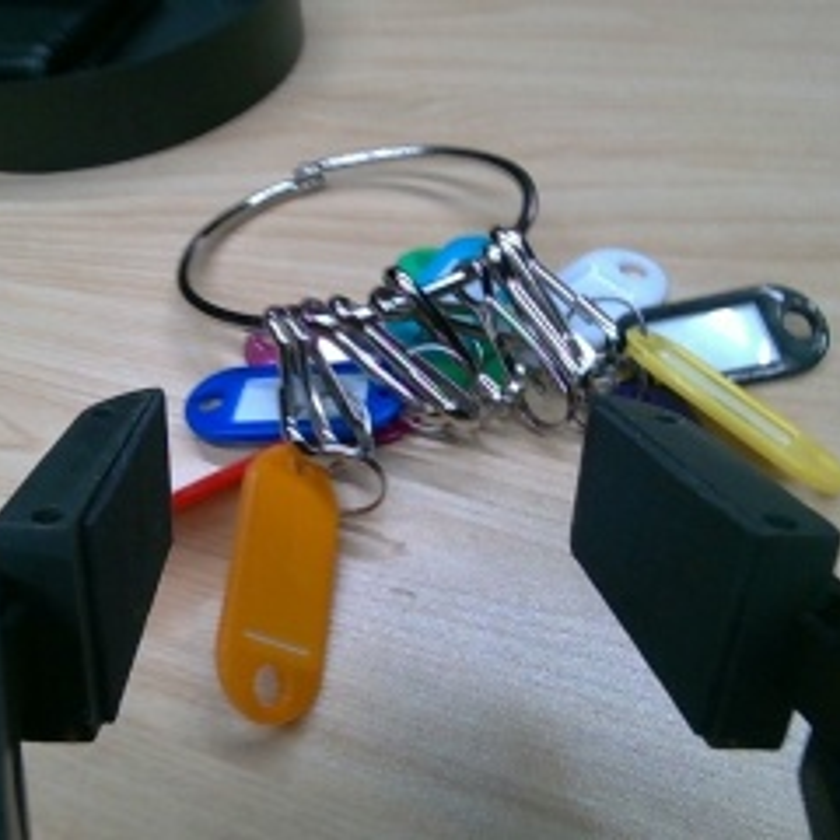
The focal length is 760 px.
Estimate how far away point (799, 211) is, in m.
0.193
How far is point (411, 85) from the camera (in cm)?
25.4
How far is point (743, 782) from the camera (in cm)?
11.3
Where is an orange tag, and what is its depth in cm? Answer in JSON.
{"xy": [281, 568], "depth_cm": 12.8}
